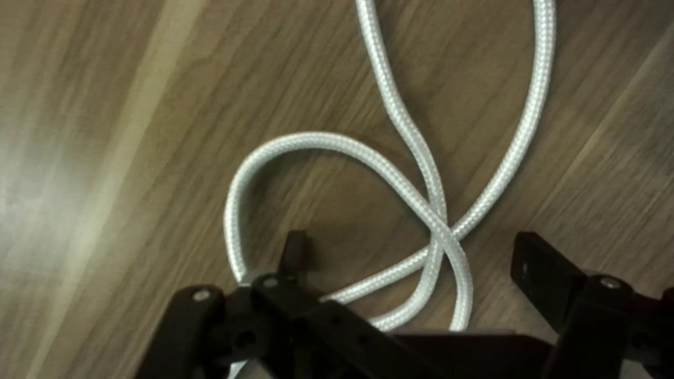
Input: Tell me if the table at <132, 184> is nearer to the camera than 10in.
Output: Yes
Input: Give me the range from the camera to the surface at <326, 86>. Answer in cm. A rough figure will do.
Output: 15cm
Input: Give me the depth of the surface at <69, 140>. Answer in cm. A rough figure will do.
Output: 15cm
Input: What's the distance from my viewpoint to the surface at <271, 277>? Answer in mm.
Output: 116mm
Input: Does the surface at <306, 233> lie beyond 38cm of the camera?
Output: No
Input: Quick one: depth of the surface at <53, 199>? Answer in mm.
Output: 159mm
